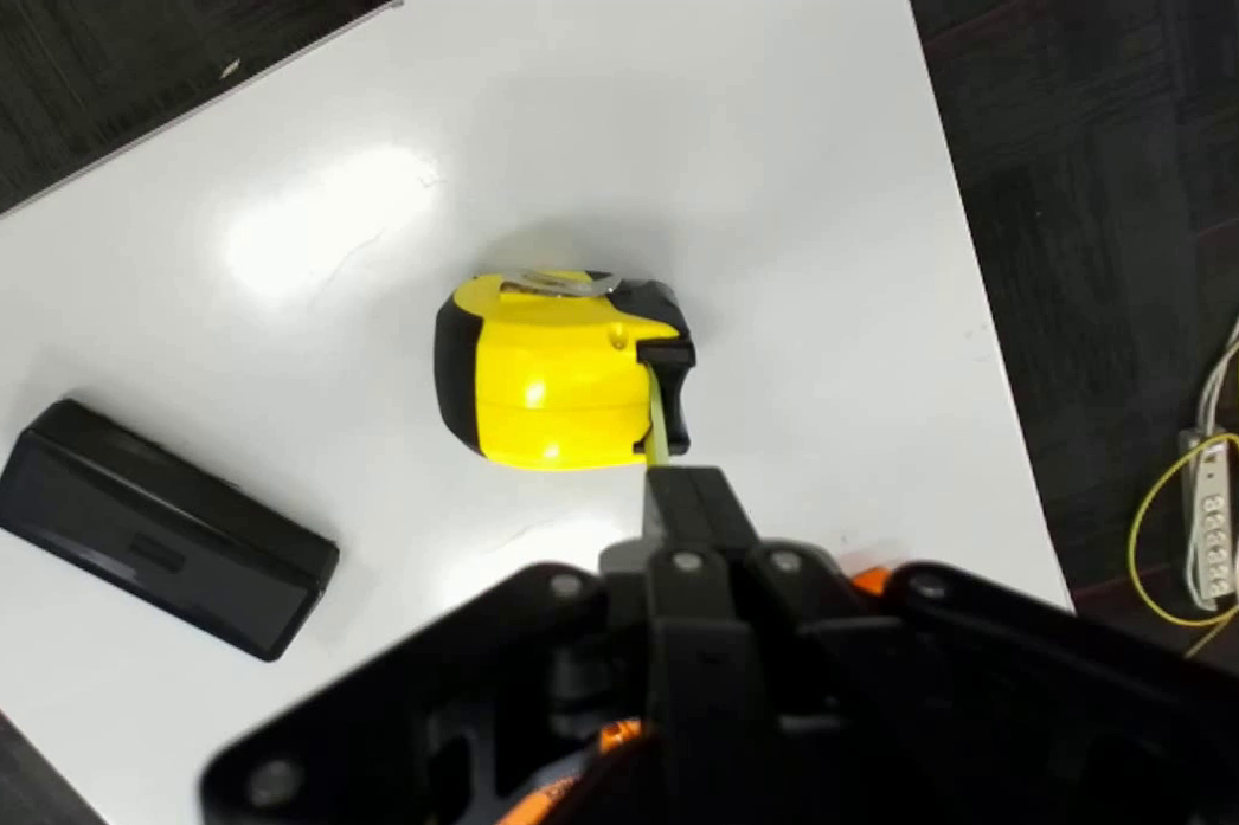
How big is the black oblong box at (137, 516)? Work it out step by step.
Real span: about 12.0 cm
Edge pixels: (11, 451), (313, 607)
Span in the image = sqrt((313 - 11)^2 + (607 - 451)^2) = 340 px
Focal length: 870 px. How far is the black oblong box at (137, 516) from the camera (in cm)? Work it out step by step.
Depth = focal length * real span / span in the image = 870 * 12.0 / 340 = 30.7 cm
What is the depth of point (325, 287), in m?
0.31
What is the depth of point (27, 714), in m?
0.40
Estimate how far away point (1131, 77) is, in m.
1.21
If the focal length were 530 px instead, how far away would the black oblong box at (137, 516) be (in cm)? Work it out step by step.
Depth = focal length * real span / span in the image = 530 * 12.0 / 340 = 18.7 cm
